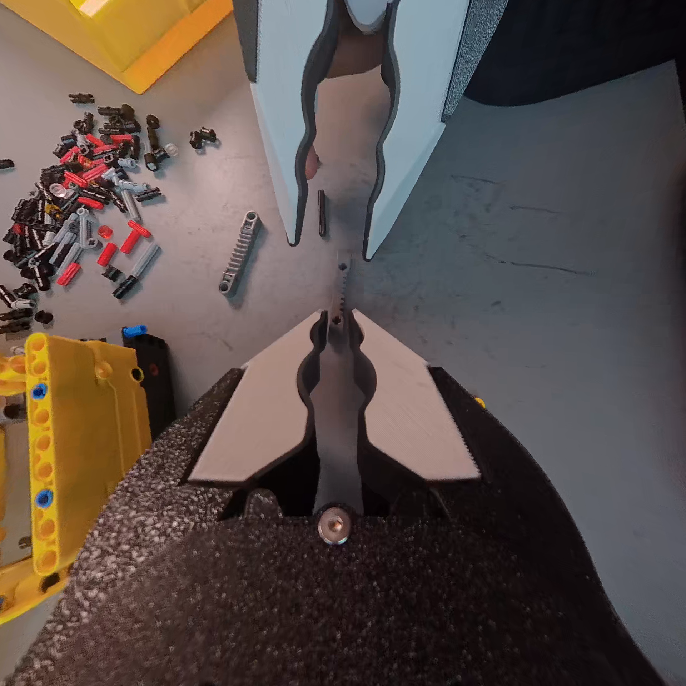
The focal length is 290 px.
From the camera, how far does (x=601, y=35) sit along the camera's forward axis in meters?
0.176

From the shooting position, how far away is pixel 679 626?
0.407ft

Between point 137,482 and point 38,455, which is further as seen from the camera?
point 38,455

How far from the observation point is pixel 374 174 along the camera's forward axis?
187mm

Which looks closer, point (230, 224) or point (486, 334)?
point (486, 334)

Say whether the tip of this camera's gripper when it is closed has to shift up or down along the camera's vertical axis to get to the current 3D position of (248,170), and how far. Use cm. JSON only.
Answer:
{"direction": "up", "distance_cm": 10.1}

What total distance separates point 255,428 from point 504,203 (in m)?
0.191

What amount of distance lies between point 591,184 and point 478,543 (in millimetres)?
222

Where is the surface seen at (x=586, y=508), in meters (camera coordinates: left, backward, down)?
(-0.116, -0.137, 0.079)

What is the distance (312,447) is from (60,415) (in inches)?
3.28

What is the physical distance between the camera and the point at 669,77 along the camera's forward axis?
188mm

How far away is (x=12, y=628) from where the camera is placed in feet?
0.457

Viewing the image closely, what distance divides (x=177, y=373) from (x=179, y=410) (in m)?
0.021

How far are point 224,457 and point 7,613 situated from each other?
82 millimetres

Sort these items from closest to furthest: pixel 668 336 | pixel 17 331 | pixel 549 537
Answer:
pixel 549 537
pixel 668 336
pixel 17 331

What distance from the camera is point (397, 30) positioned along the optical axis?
4.04 inches

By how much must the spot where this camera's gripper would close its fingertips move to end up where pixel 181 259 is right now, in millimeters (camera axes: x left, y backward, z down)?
(102, -29, -38)

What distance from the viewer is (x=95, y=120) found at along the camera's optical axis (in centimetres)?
21.1

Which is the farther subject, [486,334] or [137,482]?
[486,334]

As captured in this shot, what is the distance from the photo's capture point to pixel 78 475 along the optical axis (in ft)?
0.300

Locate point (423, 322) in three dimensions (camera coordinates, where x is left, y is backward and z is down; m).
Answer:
(-0.045, -0.163, -0.012)

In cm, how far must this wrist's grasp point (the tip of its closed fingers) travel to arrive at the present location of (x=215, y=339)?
7.7

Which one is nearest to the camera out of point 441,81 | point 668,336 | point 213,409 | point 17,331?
point 213,409

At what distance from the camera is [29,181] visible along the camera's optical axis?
20.2 centimetres

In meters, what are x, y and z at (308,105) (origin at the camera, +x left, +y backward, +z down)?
(0.014, -0.121, -0.100)

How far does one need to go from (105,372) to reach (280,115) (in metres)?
0.124

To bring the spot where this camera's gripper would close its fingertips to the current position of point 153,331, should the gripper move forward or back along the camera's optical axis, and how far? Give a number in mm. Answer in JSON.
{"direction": "forward", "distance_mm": 19}
